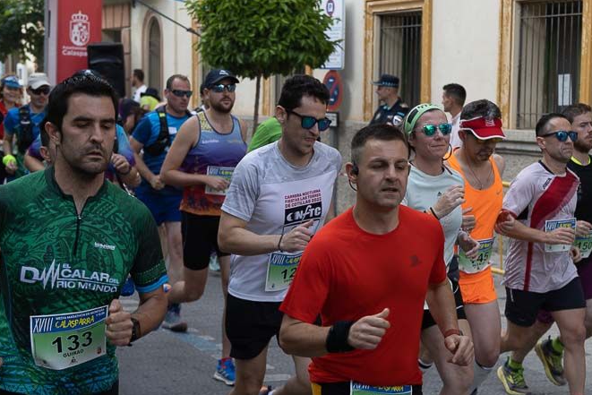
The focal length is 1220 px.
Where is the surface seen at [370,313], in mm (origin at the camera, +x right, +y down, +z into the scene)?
(260, 404, 4255)

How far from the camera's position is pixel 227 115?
29.5 ft

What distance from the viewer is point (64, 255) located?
4.11 metres

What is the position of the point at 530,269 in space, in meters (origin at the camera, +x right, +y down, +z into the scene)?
(1.40, 0.43, 7.25)

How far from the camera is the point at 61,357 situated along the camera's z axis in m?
4.11

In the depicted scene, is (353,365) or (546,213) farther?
(546,213)

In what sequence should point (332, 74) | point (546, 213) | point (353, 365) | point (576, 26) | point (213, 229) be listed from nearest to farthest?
point (353, 365) < point (546, 213) < point (213, 229) < point (576, 26) < point (332, 74)

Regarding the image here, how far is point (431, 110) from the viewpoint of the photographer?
19.9 feet

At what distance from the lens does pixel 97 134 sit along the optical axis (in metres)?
4.16

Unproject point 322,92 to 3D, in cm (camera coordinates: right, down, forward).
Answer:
(13, -51, 594)

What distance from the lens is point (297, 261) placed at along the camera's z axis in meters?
6.23

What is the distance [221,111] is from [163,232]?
9.13 feet

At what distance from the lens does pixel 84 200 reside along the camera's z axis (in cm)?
422

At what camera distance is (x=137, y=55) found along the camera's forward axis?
27.2m

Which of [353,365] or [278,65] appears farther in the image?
[278,65]

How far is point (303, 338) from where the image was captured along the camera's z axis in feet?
13.5

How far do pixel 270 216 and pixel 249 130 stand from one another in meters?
16.0

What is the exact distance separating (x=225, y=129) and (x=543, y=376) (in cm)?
295

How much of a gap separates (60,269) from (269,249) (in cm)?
172

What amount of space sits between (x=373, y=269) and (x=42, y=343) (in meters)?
1.15

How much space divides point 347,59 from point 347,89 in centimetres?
46

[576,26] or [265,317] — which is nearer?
[265,317]

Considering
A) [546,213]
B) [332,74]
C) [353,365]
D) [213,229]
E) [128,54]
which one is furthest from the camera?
[128,54]
